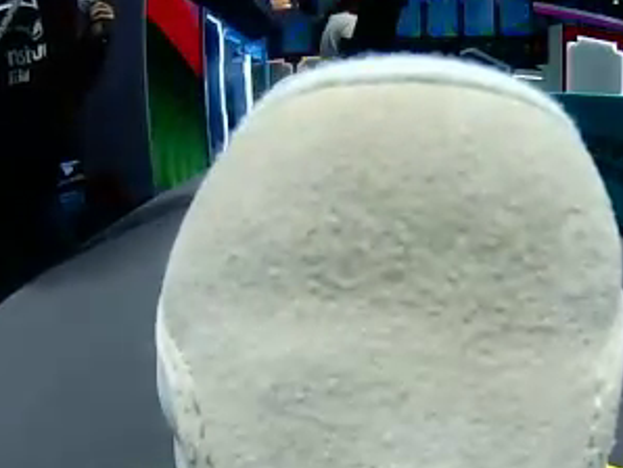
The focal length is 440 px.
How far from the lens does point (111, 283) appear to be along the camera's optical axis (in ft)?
1.17

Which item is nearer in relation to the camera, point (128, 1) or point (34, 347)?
point (34, 347)

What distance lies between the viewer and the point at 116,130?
4692 mm

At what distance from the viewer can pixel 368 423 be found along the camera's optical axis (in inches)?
1.92

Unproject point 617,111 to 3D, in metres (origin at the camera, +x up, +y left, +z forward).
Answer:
(0.139, -0.299, 0.362)

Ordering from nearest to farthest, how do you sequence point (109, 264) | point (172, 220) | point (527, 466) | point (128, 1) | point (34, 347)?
point (527, 466) < point (34, 347) < point (109, 264) < point (172, 220) < point (128, 1)

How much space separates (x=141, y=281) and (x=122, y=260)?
8.0cm

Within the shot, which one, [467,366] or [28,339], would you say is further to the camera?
[28,339]

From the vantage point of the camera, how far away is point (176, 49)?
4.96 meters

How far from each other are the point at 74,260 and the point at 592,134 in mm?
591

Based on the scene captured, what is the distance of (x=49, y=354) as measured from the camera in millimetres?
246

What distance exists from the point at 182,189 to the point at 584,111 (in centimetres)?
63.8

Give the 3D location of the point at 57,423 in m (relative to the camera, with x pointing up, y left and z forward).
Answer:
(-0.084, 0.130, 0.179)

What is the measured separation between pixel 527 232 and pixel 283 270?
0.03 m

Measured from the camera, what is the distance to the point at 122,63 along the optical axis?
444.6 cm

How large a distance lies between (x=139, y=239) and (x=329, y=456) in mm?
475

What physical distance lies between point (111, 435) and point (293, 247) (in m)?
0.17

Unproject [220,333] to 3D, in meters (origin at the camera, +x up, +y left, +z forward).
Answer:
(-0.012, 0.012, 0.056)

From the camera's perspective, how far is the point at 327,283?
0.05 m

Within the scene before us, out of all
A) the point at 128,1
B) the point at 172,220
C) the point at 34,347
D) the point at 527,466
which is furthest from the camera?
the point at 128,1

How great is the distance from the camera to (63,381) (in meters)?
0.21

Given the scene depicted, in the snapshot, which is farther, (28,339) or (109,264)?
(109,264)

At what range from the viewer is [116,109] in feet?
15.16
